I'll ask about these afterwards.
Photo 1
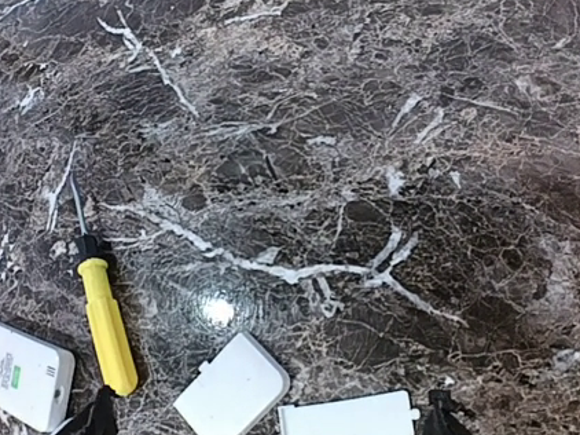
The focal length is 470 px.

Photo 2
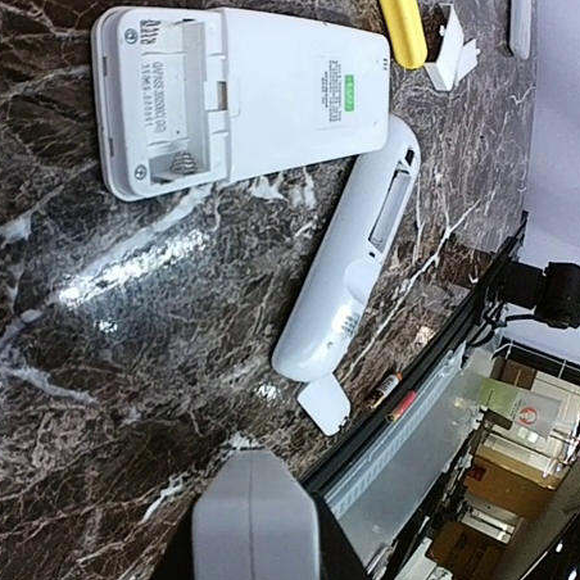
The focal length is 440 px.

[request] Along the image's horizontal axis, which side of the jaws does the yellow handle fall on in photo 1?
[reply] left
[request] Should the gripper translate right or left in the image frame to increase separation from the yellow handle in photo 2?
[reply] left
